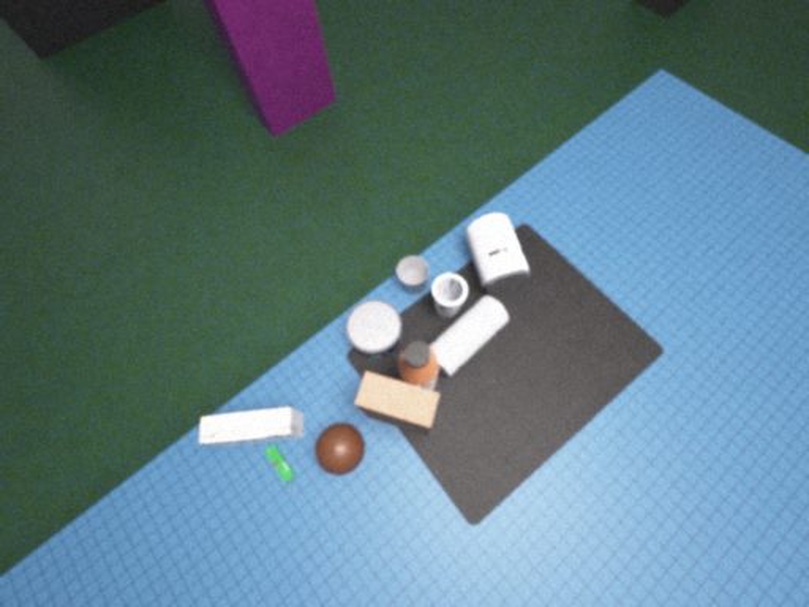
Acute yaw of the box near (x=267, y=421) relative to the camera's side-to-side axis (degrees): 6
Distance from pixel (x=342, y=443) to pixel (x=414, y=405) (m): 0.121
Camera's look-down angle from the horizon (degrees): 67
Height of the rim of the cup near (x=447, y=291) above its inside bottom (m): 0.072
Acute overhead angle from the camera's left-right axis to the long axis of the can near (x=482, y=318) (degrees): 42
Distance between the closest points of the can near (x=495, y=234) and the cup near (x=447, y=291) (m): 0.037
